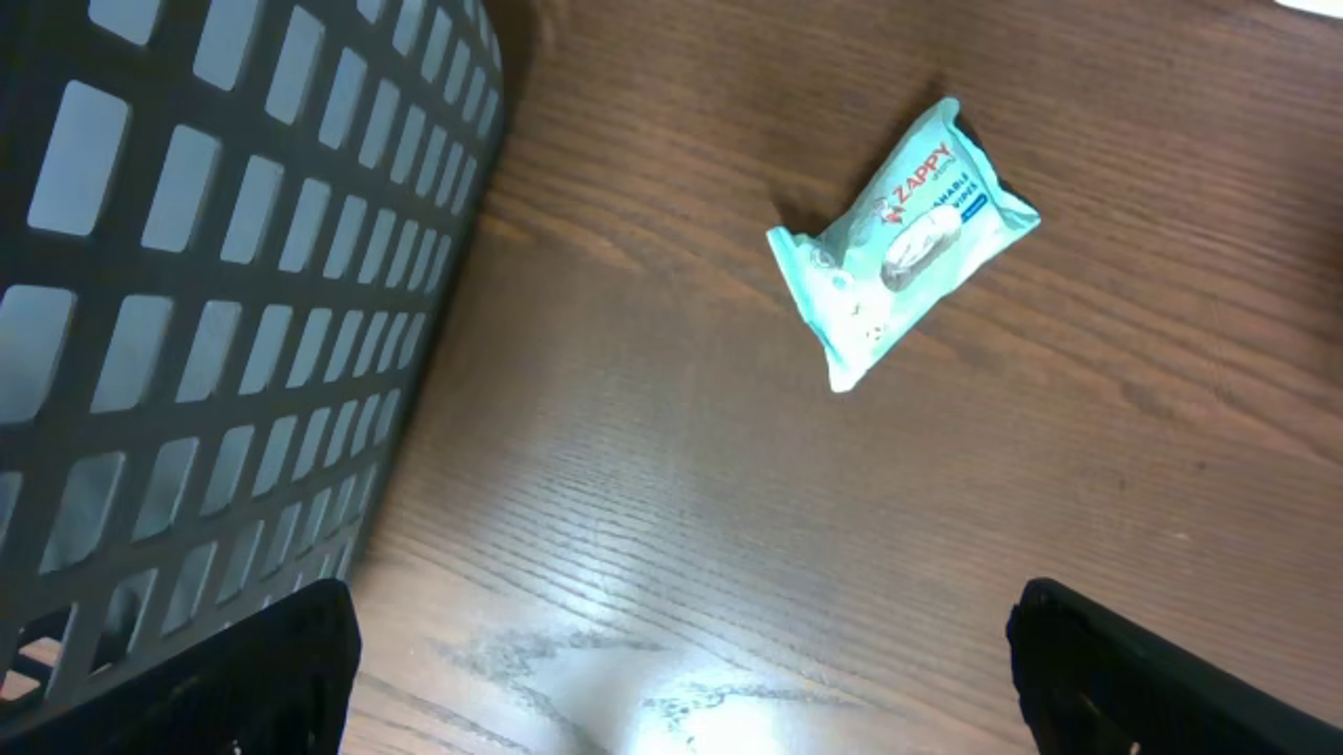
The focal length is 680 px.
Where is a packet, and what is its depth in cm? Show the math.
Position in the image: (939, 217)
Edge pixels: (802, 316), (994, 170)
Span in pixels = √((994 - 802)² + (316 - 170)²) = 241 px
True span ≈ 10.4 cm
Distance from the camera = focal length · true span / span in pixels = 680 · 10.4 / 241 = 29.3 cm
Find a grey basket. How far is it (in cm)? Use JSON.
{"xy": [248, 139], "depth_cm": 15.7}
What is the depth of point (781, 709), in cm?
34.9
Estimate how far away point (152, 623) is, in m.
0.18
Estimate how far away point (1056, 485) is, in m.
0.34
